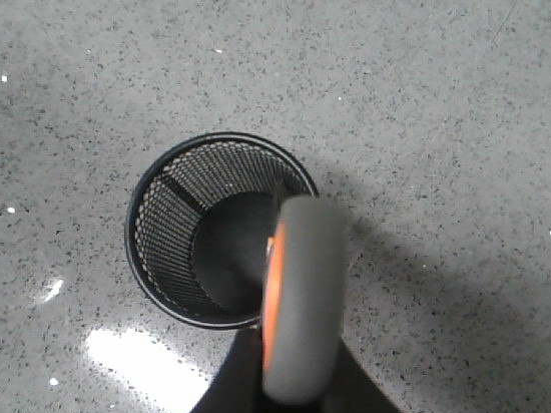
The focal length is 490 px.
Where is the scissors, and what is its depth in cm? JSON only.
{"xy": [300, 302], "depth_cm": 7.4}
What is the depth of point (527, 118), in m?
0.32
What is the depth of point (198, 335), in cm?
30.0
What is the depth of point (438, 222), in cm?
30.6
